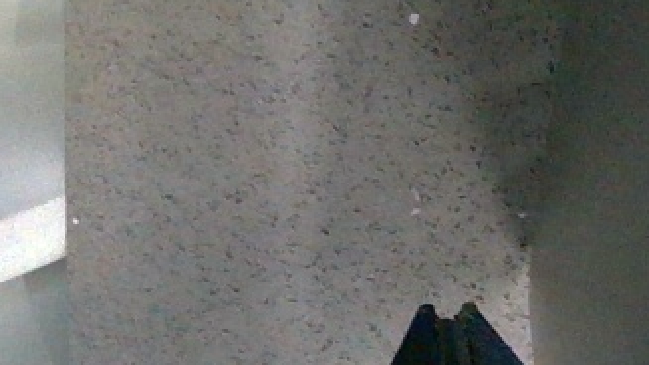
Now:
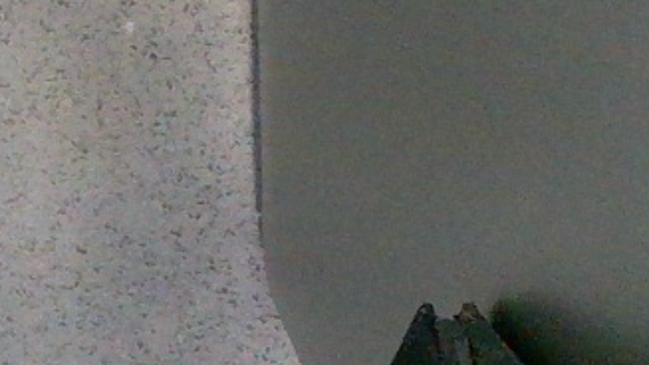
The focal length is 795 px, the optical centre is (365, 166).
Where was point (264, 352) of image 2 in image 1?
hidden
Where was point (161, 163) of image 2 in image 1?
[426, 155]
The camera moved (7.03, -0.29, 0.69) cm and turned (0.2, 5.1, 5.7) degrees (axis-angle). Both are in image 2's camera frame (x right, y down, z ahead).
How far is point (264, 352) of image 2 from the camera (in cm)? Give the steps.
In image 1: hidden, so can't triangulate
Estimated depth ≈ 29.4 cm
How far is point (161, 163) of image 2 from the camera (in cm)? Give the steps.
In image 1: (426, 155)
Lens distortion: small
With the camera's turn undone = (426, 155) rotated by (-0.2, -5.1, -5.7) degrees = (354, 155)
Parallax in x = 354 - 161 = 193 px
Pixels from centre = 354 - 365 = -11 px
Depth = (focal length · move right - pixels from centre · move ahead) / parallax = (795 · 7.03 - (-11) · 0.69) / 193 = (5588.85 - (-7.59)) / 193 = 5596.44 / 193 = 29.0 cm
